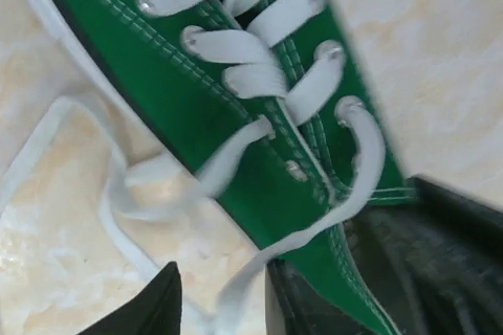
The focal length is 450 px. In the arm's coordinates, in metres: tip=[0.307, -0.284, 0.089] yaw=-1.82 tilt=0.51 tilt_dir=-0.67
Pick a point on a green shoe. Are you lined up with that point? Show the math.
Green shoe: pixel (249, 98)
Where the gripper would land: (195, 196)
Gap right in the image ≈ 0.009 m
Gap up in the image ≈ 0.054 m
Image right, in the arm's axes = (cos(yaw), sin(yaw)) = (cos(-1.82), sin(-1.82)) = (-0.247, -0.969)
Image up, in the arm's axes = (-sin(yaw), cos(yaw)) = (0.969, -0.247)
Move = gap right × image right + gap up × image up = 0.009 × (-0.247, -0.969) + 0.054 × (0.969, -0.247) = (0.050, -0.022) m
Target = tip + move = (0.307, -0.284) + (0.050, -0.022) = (0.357, -0.306) m
Length of the move = √(0.050² + (-0.022)²) = 0.055 m
Lined up (within 0.02 m)? 0.055 ≥ 0.02, so no
